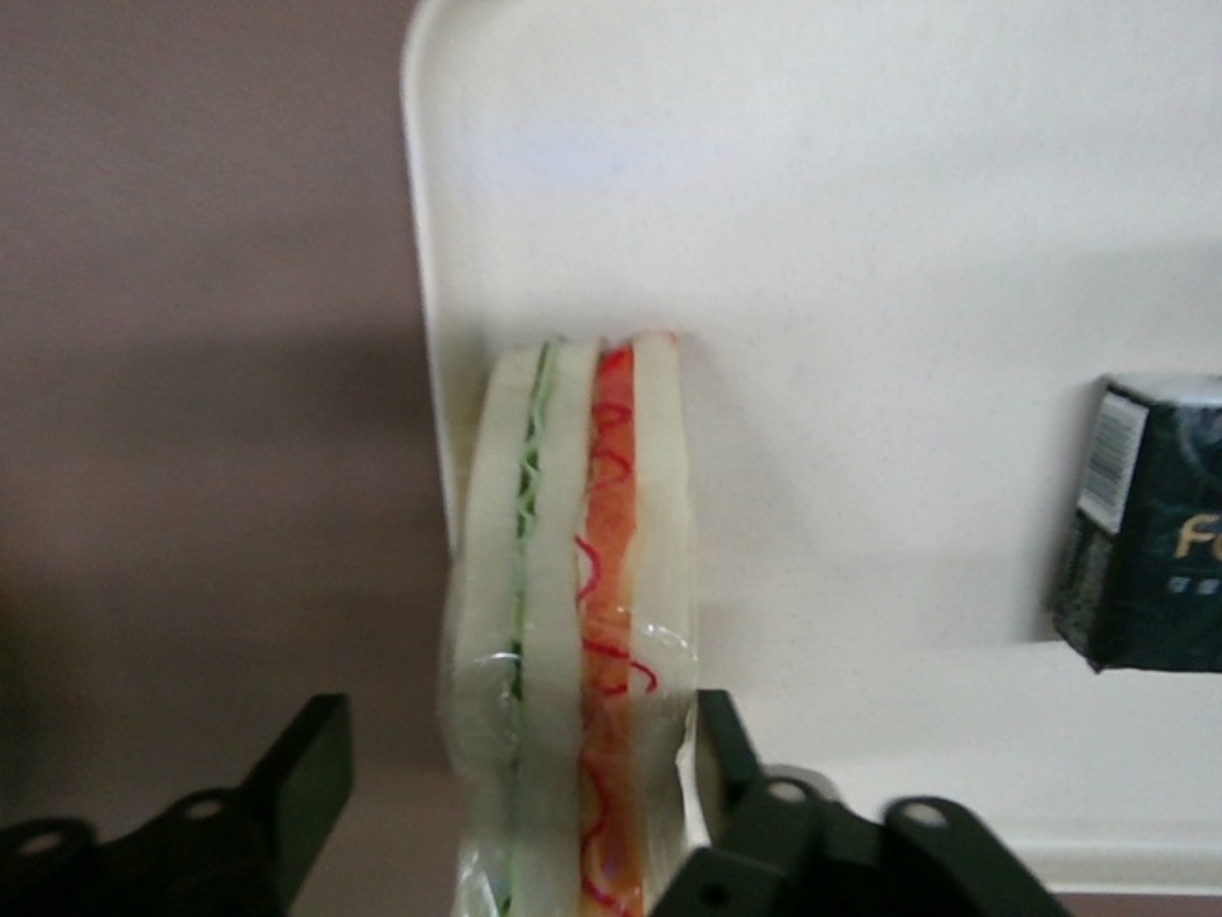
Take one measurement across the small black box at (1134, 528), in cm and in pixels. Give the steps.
Real span ≈ 7.4 cm
Edges: (1134, 375), (1134, 669)
Span in the image = 669 - 375 = 294 px
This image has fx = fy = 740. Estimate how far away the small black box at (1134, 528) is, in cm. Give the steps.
Depth = focal length · real span / span in the image = 740 · 7.4 / 294 = 18.6 cm
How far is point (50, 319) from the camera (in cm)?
20.0
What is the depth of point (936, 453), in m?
0.199
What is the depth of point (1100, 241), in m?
0.179
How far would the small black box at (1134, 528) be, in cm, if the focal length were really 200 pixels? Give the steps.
Depth = focal length · real span / span in the image = 200 · 7.4 / 294 = 5.0 cm
